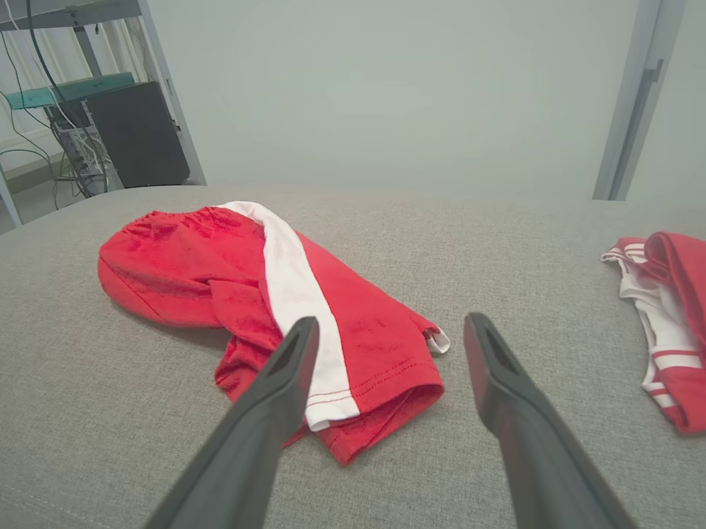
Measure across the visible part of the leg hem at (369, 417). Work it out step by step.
Physical span: about 7.1 cm
Opposite edges: (328, 447), (436, 369)
Span in the image = sqrt((436 - 328)^2 + (447 - 369)^2) = 133 px
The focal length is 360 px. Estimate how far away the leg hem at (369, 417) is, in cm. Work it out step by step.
Depth = focal length * physical span / span in the image = 360 * 7.1 / 133 = 19.2 cm
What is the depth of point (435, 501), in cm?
18.5
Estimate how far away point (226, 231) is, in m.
0.340
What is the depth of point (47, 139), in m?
1.568
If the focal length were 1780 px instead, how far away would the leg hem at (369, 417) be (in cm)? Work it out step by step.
Depth = focal length * physical span / span in the image = 1780 * 7.1 / 133 = 95.0 cm
